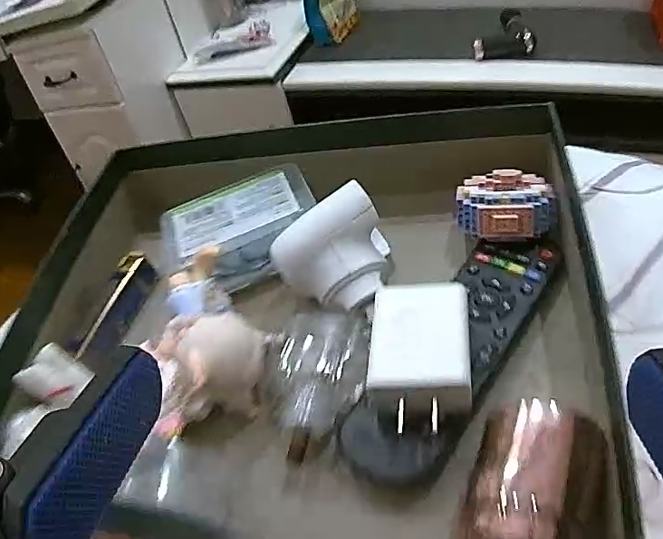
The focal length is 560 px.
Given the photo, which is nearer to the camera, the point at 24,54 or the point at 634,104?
the point at 634,104

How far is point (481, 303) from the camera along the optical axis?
0.251 metres

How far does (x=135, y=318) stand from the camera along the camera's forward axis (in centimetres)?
31.8

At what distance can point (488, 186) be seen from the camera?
0.285 metres

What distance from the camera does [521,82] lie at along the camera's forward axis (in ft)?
3.076

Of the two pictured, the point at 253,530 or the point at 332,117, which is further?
the point at 332,117

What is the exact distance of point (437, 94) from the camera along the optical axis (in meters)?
1.018

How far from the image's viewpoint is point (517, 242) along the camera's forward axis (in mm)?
276

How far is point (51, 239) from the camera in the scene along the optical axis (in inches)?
65.00

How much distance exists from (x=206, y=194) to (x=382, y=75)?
82.2 centimetres

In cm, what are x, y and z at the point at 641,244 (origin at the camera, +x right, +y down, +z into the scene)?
(16.4, -1.0, 26.6)

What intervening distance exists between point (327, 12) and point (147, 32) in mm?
415

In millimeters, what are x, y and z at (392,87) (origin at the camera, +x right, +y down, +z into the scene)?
(116, -351, 1039)

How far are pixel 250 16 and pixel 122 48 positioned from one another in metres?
0.397

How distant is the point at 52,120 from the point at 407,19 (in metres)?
0.901

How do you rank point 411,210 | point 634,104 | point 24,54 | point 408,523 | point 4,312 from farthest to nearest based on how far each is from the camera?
1. point 4,312
2. point 24,54
3. point 634,104
4. point 411,210
5. point 408,523

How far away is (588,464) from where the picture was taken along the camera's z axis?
169 millimetres

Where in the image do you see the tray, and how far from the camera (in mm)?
[582, 264], 222 mm
